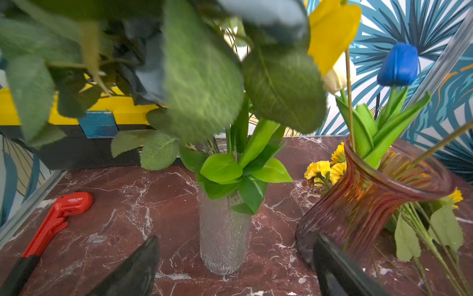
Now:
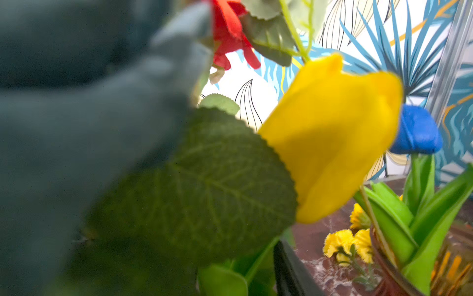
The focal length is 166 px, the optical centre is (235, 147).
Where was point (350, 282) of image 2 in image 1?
[319, 195]
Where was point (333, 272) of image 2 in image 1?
[308, 189]
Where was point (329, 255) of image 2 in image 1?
[308, 178]
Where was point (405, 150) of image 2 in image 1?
[389, 80]
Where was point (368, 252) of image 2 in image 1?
[338, 179]
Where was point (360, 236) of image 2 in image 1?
[335, 167]
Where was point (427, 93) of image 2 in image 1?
[437, 56]
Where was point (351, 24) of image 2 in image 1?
out of view
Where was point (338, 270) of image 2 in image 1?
[313, 188]
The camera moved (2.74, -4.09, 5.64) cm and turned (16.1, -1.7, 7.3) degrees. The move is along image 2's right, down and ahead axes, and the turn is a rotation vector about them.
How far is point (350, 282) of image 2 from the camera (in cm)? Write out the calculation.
In image 1: (319, 195)
Lens distortion: small, but non-square pixels can throw off triangulation
Estimated depth ~ 30.6 cm
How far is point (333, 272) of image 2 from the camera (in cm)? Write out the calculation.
In image 1: (308, 189)
Lens distortion: small, but non-square pixels can throw off triangulation
Estimated depth ~ 32.2 cm
